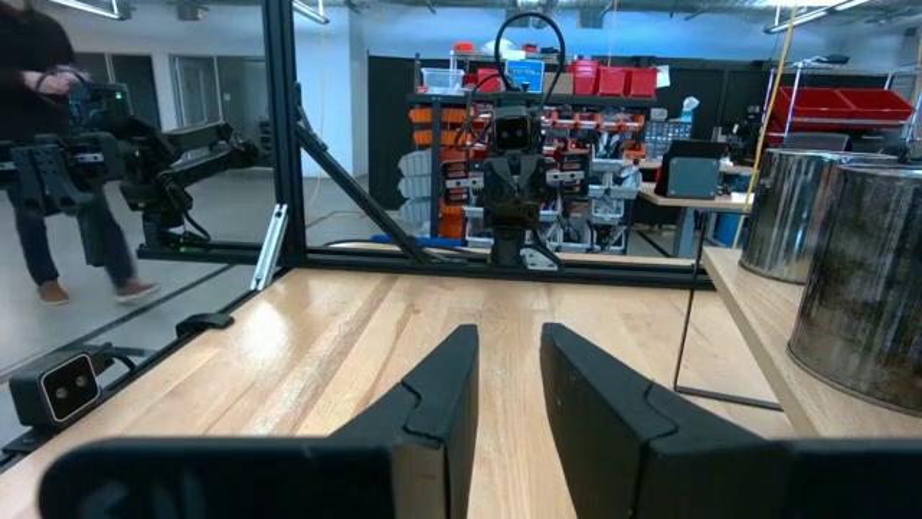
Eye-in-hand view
Prompt: Which way is the metal candle tin near (856, 340) from the hand, and how far along each of the hand's axes?
(A) 14.1 centimeters to the right, 3.5 centimeters down and 6.0 centimeters forward (B) 14.1 centimeters to the left, 3.5 centimeters down and 6.0 centimeters forward (C) 14.1 centimeters to the left, 3.5 centimeters up and 6.0 centimeters forward (D) 14.1 centimeters to the right, 3.5 centimeters up and 6.0 centimeters forward
Response: A

